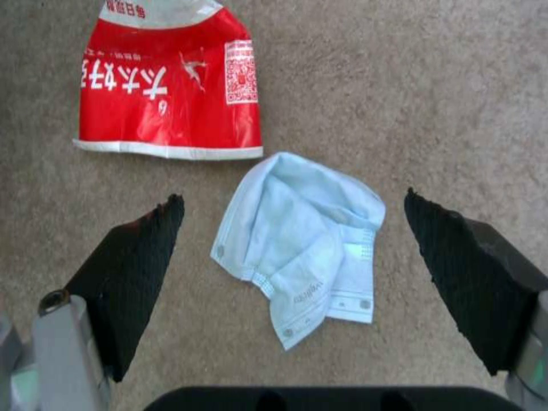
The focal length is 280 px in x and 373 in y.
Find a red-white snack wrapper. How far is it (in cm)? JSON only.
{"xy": [169, 94], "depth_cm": 23.5}
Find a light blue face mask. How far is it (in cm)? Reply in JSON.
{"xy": [302, 242], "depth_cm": 20.2}
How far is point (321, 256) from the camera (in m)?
0.201
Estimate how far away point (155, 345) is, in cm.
21.8
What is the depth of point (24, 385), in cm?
6.2
